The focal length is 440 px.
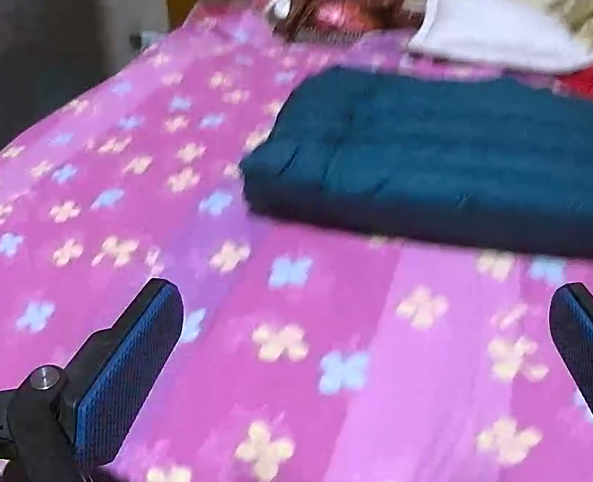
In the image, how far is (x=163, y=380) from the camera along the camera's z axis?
321 mm

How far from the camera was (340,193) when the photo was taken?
1.320 ft

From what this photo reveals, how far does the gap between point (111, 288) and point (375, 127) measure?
1.004ft

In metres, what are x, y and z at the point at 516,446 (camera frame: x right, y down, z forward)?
(0.141, 0.147, 0.254)

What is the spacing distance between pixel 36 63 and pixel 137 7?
526 mm

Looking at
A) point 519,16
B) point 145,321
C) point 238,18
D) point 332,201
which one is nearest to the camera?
point 145,321

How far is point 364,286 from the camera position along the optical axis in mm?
384

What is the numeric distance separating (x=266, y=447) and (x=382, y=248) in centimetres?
21.9

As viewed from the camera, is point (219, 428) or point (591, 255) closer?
point (219, 428)

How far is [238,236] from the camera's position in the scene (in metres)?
0.442

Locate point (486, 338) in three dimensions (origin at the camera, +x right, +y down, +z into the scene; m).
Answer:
(0.147, 0.082, 0.327)

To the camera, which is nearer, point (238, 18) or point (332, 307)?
point (332, 307)

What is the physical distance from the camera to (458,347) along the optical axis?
1.063 ft

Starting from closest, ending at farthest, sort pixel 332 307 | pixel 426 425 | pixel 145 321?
pixel 145 321 → pixel 426 425 → pixel 332 307

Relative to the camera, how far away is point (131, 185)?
519 mm

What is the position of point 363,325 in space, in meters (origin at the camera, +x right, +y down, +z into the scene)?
(0.052, 0.069, 0.352)

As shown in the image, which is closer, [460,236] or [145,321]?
[145,321]

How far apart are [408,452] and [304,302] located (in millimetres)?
155

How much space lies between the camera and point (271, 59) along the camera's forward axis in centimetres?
84.5

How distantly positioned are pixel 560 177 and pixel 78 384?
1.342ft

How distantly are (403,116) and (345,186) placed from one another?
11.6 centimetres

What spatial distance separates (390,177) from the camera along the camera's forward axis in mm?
390

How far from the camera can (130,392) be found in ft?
0.294
